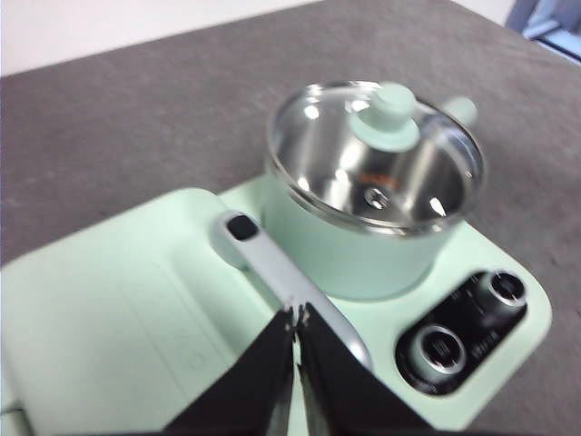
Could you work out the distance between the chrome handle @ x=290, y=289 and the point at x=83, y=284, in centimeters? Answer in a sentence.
Going straight from the chrome handle @ x=290, y=289 to the point at x=83, y=284 covers 13.6cm.
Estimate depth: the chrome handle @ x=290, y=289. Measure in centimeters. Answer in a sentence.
Looking through the camera, the chrome handle @ x=290, y=289 is about 23.9cm away.
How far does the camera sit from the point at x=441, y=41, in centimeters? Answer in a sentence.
From the viewpoint of this photo, the point at x=441, y=41 is 74.5cm away.
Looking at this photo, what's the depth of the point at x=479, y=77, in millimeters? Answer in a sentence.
The point at x=479, y=77 is at a depth of 675mm.
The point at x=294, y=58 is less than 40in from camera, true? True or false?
True
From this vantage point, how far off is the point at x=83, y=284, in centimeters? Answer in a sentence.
In camera coordinates, the point at x=83, y=284 has a depth of 26.5cm.
